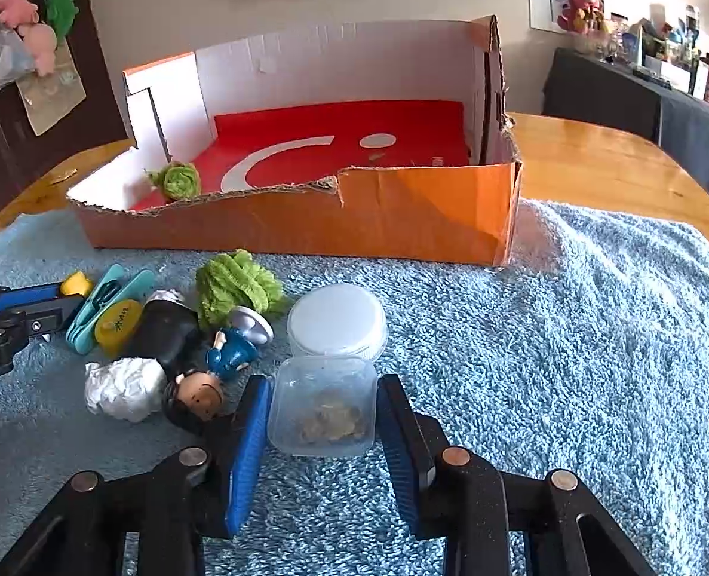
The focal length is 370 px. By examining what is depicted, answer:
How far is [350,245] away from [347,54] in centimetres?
22.2

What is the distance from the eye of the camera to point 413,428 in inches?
3.47

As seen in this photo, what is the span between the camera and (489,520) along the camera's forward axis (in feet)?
0.185

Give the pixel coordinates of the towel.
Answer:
[593,360]

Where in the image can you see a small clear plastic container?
[322,406]

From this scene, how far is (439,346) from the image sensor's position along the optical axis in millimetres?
139

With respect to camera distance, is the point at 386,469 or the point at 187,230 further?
the point at 187,230

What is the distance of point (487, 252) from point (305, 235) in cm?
8.7

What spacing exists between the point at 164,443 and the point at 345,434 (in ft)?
0.224

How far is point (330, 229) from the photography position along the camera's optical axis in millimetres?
167

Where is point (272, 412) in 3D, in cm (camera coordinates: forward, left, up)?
(11.2, 2.6, -4.0)

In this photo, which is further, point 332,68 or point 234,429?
point 332,68

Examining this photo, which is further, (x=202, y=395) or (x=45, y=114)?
(x=45, y=114)

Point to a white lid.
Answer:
[337,321]

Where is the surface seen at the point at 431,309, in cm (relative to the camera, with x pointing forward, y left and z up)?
(15.3, -3.3, -0.9)

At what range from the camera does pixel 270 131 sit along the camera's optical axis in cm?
34.1

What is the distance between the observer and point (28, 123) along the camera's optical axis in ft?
2.816

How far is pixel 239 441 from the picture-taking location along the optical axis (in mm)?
80

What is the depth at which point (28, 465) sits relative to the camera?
10.0 centimetres

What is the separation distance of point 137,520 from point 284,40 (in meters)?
0.367
